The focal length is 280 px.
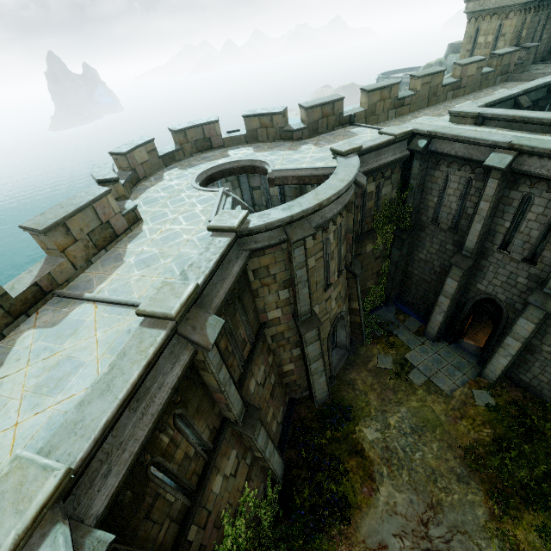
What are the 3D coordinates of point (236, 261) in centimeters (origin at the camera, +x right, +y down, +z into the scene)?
(-113, -41, 796)

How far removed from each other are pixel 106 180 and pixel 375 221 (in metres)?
11.9

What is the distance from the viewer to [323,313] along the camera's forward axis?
1218 cm

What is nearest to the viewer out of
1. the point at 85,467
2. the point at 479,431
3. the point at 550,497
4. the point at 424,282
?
the point at 85,467

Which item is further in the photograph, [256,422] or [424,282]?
[424,282]

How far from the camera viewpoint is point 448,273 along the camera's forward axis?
1344 cm

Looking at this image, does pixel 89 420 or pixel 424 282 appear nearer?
pixel 89 420

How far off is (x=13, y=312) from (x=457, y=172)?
15.7 m

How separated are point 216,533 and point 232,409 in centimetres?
363

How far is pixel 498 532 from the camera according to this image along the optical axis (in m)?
9.50

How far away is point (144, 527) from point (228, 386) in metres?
3.10

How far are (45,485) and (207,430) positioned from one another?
4567 mm

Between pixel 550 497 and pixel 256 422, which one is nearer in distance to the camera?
pixel 256 422

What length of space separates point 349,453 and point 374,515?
7.08 ft

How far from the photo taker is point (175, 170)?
13336 millimetres

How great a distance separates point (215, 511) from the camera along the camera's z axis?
784 cm

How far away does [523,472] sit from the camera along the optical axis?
1047cm

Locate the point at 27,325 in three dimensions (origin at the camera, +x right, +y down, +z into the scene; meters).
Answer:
(-5.53, 1.10, 6.14)

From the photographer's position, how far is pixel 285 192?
53.6 ft

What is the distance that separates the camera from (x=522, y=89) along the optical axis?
14859mm

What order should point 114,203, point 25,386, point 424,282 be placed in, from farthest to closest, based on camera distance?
1. point 424,282
2. point 114,203
3. point 25,386

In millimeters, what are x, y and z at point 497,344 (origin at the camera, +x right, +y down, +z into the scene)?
(10712, 3349, 13312)

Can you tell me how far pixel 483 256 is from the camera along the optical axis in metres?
12.4
